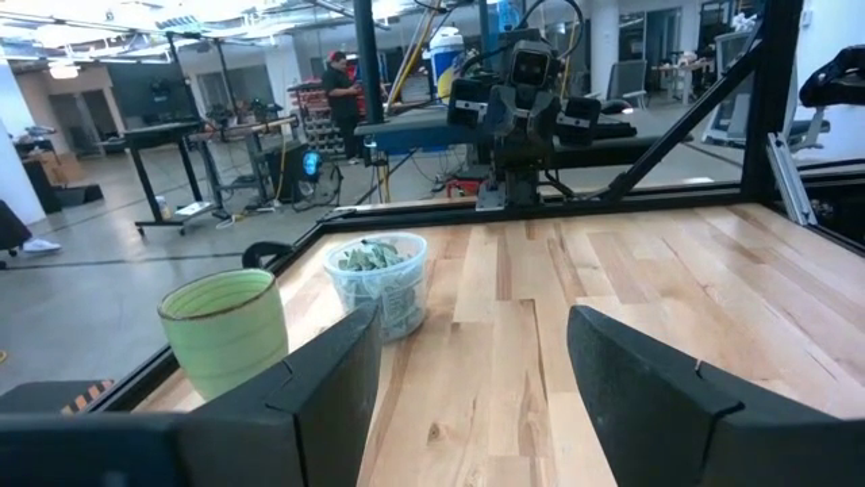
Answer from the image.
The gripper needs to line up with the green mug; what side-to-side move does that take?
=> Left 13.8 centimetres
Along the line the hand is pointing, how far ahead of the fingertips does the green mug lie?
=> ~16.2 centimetres
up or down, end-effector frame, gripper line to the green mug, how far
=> Down 9.7 centimetres
